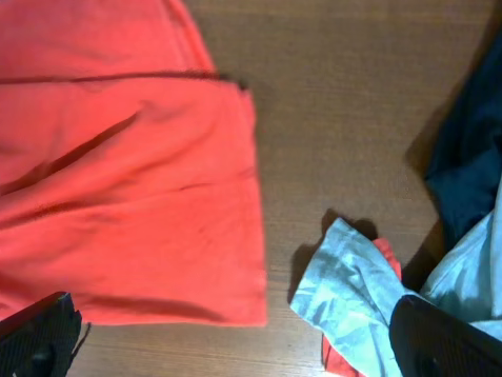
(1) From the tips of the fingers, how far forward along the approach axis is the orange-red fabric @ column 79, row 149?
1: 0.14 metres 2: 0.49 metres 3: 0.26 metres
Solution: 3
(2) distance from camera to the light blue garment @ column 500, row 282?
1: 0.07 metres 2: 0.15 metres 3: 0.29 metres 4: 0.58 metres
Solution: 3
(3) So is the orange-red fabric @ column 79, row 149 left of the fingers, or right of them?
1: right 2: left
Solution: 2
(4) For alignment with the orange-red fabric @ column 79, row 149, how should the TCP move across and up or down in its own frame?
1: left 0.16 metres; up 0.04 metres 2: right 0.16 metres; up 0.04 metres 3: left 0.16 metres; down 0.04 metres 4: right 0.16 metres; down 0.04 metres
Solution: 3
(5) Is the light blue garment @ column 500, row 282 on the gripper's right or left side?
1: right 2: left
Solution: 1
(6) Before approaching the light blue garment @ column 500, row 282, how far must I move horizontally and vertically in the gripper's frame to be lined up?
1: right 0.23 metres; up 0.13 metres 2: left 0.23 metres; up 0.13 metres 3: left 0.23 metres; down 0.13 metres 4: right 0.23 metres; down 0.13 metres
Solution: 4
